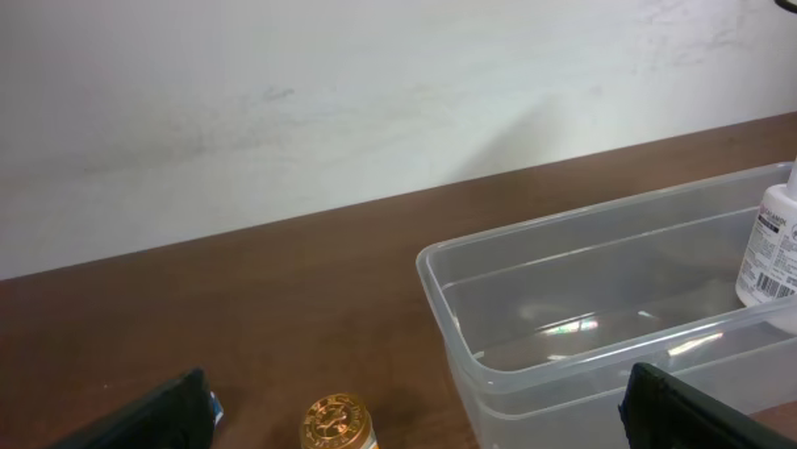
Please say if the jar is on the left or right of the tool.
(A) left (B) right
(A) left
Which side of the fingers is the container at (583, 291) on, and how far over?
(A) right by 12.9 cm (B) left by 12.9 cm
(A) right by 12.9 cm
Along the approach axis only, how far from the fingertips to the container at (583, 291)?
(A) 44.7 cm (B) 15.3 cm (C) 21.8 cm (D) 31.2 cm
(C) 21.8 cm
